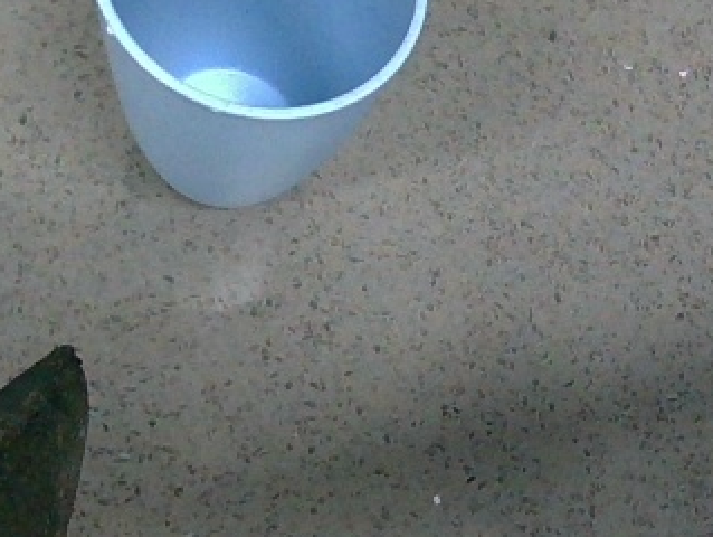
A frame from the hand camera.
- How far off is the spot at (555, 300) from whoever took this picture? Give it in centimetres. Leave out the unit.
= 30.8
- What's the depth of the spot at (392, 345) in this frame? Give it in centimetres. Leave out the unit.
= 29.0
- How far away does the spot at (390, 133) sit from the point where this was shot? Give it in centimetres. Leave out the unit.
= 31.0
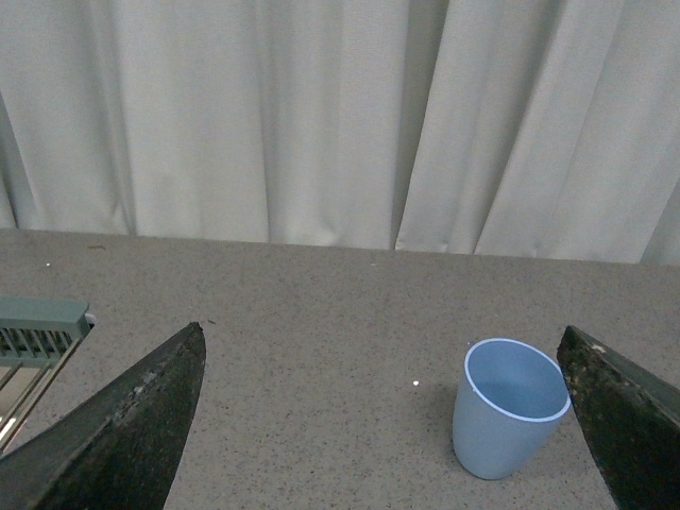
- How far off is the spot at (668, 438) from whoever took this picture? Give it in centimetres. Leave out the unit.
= 6.9
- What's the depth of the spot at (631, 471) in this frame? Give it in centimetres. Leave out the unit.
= 7.7
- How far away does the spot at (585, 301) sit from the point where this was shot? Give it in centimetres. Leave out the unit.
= 58.4
